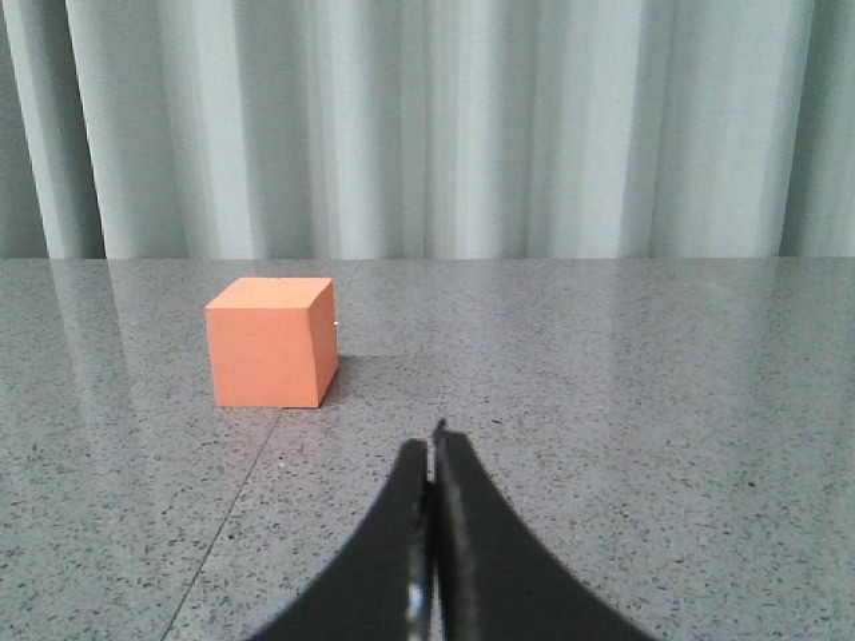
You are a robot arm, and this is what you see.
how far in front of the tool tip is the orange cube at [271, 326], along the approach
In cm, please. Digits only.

24

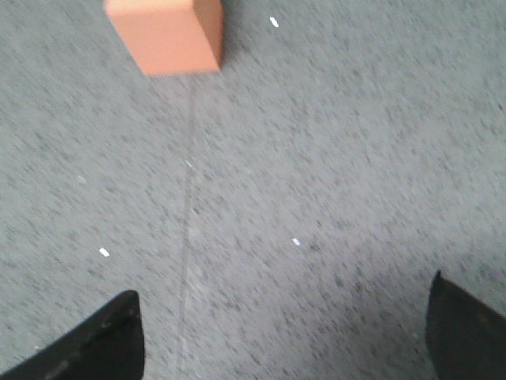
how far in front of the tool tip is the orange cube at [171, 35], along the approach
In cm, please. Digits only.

22

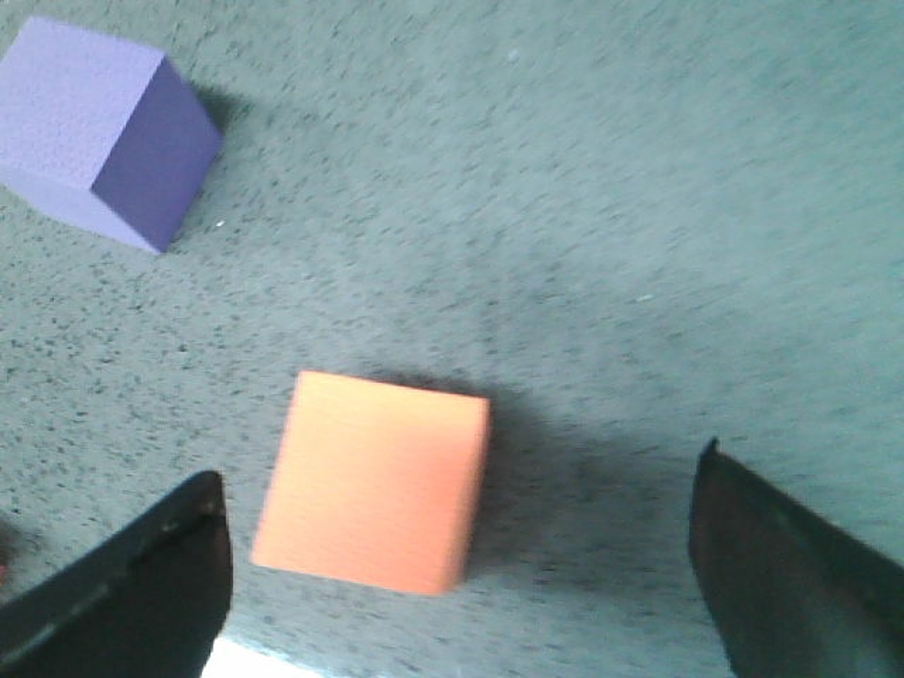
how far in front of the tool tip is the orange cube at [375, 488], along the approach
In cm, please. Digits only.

8

